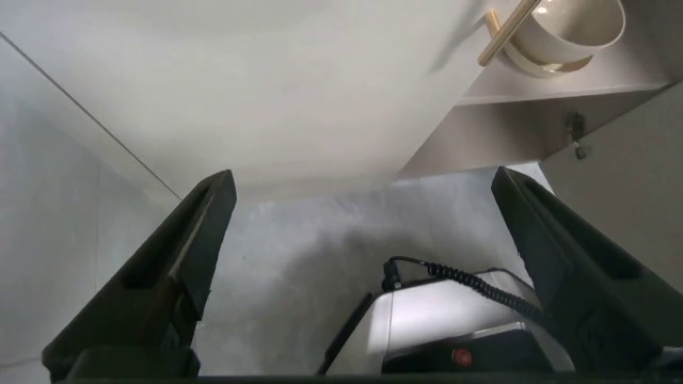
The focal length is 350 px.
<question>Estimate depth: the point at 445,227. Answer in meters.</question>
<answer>0.849 m</answer>
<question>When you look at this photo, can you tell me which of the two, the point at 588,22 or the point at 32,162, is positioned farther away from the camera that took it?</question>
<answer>the point at 588,22</answer>
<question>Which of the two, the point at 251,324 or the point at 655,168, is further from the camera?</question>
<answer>the point at 251,324</answer>
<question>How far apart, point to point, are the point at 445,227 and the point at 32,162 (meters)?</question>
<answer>0.769 m</answer>
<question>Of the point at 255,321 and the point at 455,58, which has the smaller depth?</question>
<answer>the point at 455,58</answer>
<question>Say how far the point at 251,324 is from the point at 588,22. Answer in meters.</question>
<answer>0.788 m</answer>
